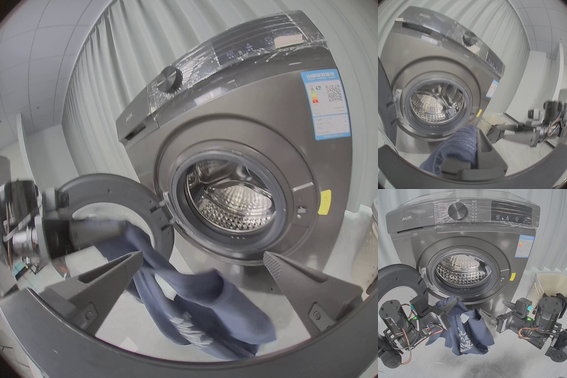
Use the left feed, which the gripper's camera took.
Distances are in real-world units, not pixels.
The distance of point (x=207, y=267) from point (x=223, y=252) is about 18.5 centimeters.
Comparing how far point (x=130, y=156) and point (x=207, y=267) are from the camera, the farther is point (x=207, y=267).
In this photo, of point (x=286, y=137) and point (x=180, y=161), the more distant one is point (x=180, y=161).
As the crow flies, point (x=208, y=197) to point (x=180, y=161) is 37.1 centimeters.
